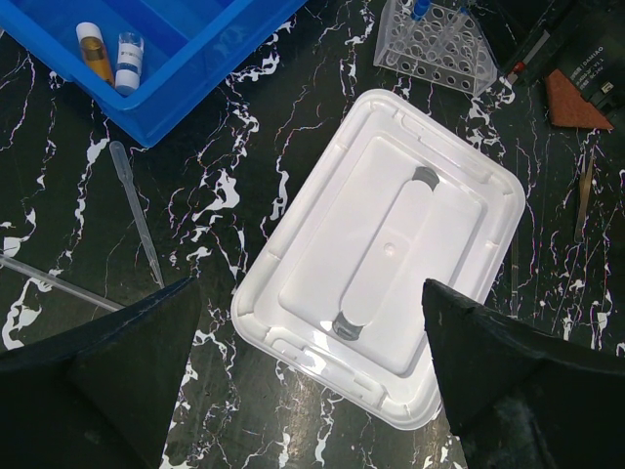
Operator: If fog creeps into the image from the bottom edge, which of the plastic pipette located at (118,151) or the amber vial located at (90,36) is swallowed first?
Robot: the plastic pipette
Operator: With the camera held level facing north, which way from centre lies the white-capped vial located at (131,43), east or west?
Robot: west
Operator: Which side should I shove the white-capped vial located at (131,43) from, right or left, so it slides out of the frame across the more distant side edge?
Robot: left
Operator: Suppose the picture is drawn on a screen starting at its bottom row. Which shows up first, the plastic pipette located at (118,151) or the white-capped vial located at (131,43)?
Robot: the plastic pipette
Operator: Would turning the camera to the left make the blue bin located at (198,39) drift toward the edge of the frame?
Robot: no
Operator: If I flick the amber vial located at (90,36) sideways toward whichever left-or-right border of the image is farthest, does it go left or right?
Robot: right
